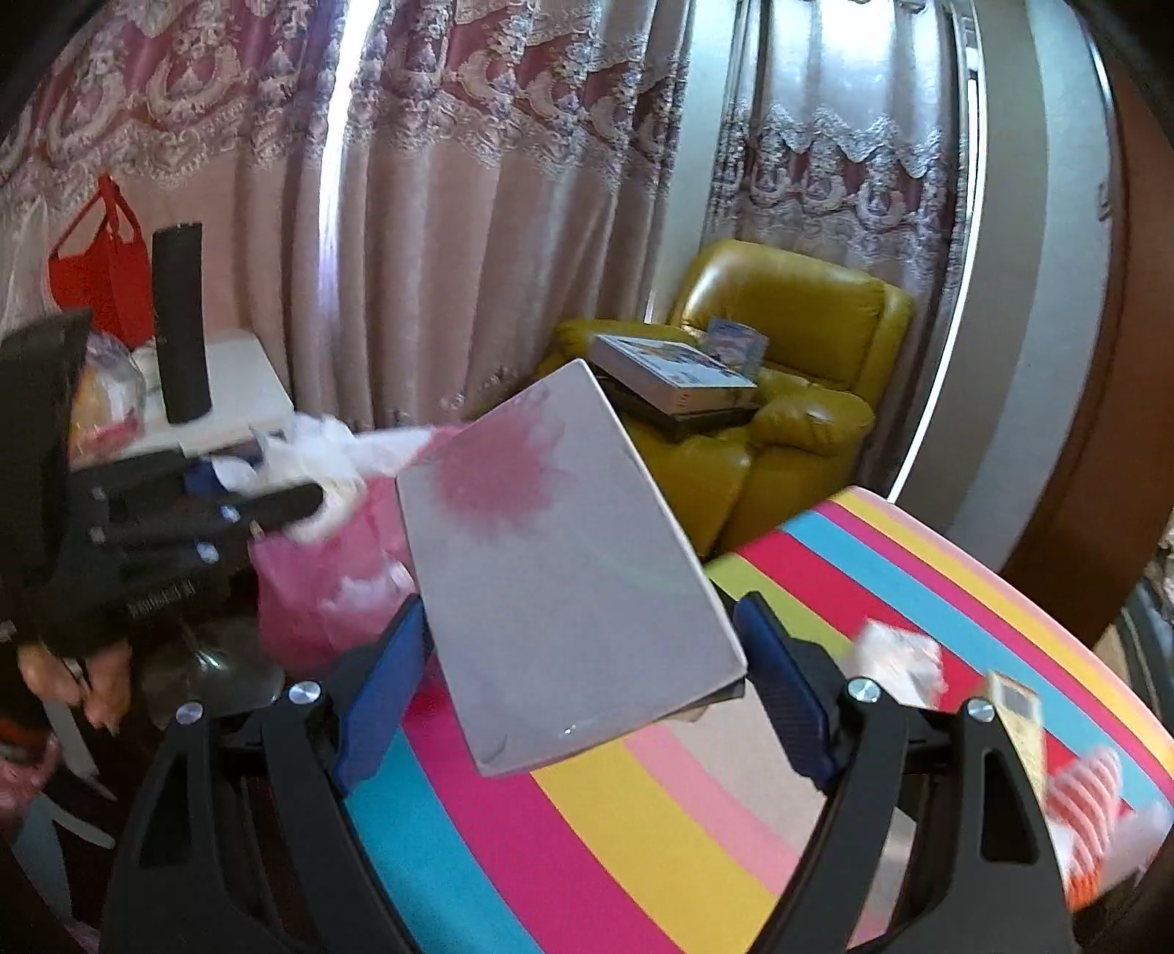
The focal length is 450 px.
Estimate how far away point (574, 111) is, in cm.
98.9
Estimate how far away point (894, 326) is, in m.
1.157
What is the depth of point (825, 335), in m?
1.245
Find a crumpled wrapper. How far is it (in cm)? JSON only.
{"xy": [899, 654], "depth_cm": 19.1}
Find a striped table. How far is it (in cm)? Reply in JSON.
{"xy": [661, 845], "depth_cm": 14.7}
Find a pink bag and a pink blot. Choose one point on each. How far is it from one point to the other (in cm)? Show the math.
Pink bag: pixel (323, 588), depth ≈ 18.8 cm
Pink blot: pixel (495, 471), depth ≈ 11.3 cm
Gap across the image ≈ 11.7 cm
Depth gap = 18.8 − 11.3 = 7.5 cm
Distance = √(gap across the image² + depth gap²) = √(11.7² + 7.5²) = 13.9 cm
